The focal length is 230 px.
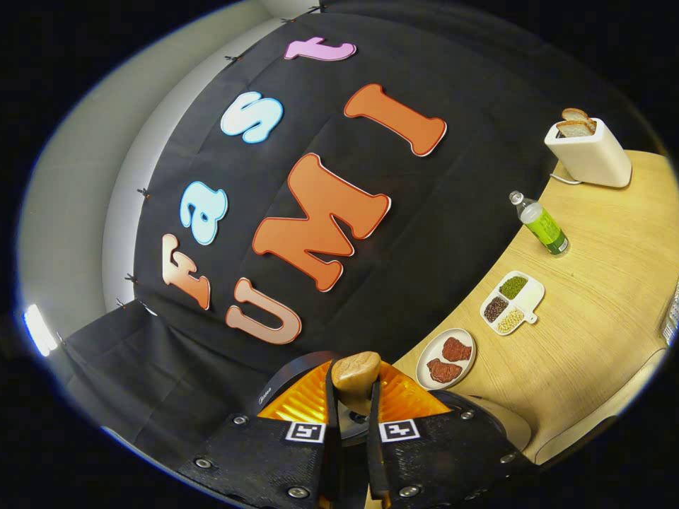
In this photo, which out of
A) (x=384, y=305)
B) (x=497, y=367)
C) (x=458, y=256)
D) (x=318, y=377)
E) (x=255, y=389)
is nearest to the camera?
(x=318, y=377)

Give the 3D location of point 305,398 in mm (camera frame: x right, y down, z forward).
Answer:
(-17, 79, 89)

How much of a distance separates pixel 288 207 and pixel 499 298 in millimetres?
690

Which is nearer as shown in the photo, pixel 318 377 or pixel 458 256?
pixel 318 377

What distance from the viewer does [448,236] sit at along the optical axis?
0.635 meters

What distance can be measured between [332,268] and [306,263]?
0.287 feet

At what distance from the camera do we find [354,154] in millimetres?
598

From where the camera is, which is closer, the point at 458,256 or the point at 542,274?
the point at 542,274

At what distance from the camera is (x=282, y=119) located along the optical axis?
0.586m

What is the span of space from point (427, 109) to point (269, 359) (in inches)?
50.99

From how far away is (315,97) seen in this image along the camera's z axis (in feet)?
1.804

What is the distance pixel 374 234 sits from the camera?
2.187ft

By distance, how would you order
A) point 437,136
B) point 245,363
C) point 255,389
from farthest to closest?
point 245,363 → point 255,389 → point 437,136

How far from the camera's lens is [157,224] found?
778 millimetres

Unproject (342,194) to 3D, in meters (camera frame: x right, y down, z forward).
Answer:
(0.008, -0.200, 0.639)

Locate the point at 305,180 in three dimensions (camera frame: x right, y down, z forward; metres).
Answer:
(-0.102, -0.250, 0.639)

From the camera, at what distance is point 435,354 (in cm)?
60.8

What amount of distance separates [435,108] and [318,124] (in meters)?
0.365

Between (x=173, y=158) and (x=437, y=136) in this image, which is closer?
(x=437, y=136)

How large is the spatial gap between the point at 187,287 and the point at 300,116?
90.4 cm

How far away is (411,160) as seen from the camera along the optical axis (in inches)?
22.83

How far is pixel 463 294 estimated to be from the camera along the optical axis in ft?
2.264

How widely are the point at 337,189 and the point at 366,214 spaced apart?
4.68 inches
